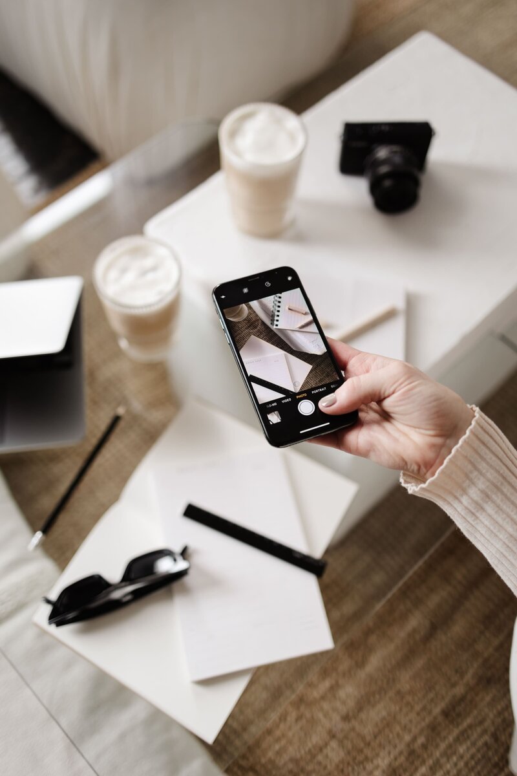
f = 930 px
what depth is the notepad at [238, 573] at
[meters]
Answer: 0.84 m
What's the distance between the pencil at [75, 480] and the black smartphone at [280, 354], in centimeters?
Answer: 28 cm
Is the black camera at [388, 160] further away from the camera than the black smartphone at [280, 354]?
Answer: Yes
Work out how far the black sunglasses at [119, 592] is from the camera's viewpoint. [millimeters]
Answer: 820 mm
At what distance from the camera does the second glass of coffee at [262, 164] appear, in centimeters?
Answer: 87 cm
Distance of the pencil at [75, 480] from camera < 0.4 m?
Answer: No
